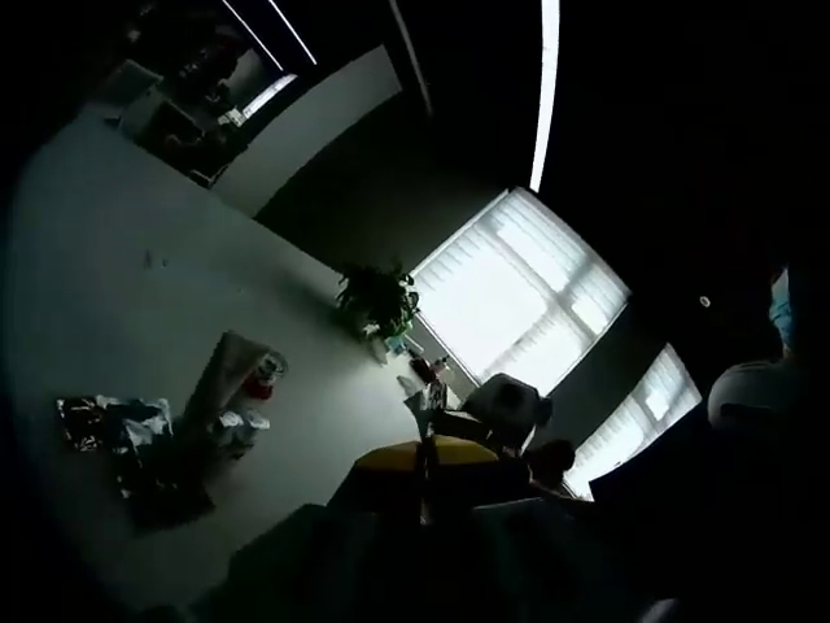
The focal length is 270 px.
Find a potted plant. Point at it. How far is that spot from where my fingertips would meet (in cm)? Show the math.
Where the fingertips would meet: pixel (414, 417), depth ≈ 12.4 cm
Potted plant: pixel (379, 299), depth ≈ 110.1 cm
Forward = object depth - fingertip depth = 110.1 - 12.4 = 97.7 cm
Right of the fingertips ≈ -16.2 cm
Down from the fingertips ≈ -10.3 cm
Straight-line distance = √(forward² + right² + down²) = √(97.7² + (-16.2)² + (-10.3)²) = 99.6 cm
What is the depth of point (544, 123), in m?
1.49
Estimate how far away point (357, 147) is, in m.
2.83
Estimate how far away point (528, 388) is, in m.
0.26
